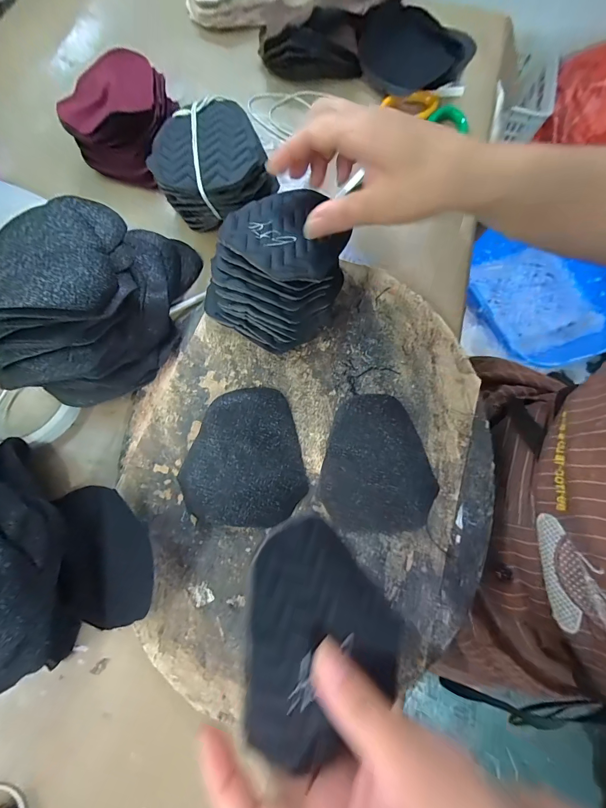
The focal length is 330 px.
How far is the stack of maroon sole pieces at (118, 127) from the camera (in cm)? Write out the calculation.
Edges: (65, 97), (156, 188)
Physical size ≈ 13.0 cm
Size in pixels = √((156 - 65)² + (188 - 97)²) = 129 px
Depth = focal length · physical size / size in pixels = 330 · 13.0 / 129 = 33.3 cm
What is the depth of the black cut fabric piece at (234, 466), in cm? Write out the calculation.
Edges: (244, 388), (244, 528)
Physical size ≈ 10.7 cm
Size in pixels = 528 - 388 = 140 px
Depth = focal length · physical size / size in pixels = 330 · 10.7 / 140 = 25.2 cm
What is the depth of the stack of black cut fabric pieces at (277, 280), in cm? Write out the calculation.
Edges: (277, 193), (277, 353)
Physical size ≈ 12.4 cm
Size in pixels = 353 - 193 = 160 px
Depth = focal length · physical size / size in pixels = 330 · 12.4 / 160 = 25.6 cm
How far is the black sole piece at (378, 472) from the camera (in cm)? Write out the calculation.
Edges: (378, 393), (378, 533)
Physical size ≈ 11.0 cm
Size in pixels = 533 - 393 = 140 px
Depth = focal length · physical size / size in pixels = 330 · 11.0 / 140 = 25.9 cm
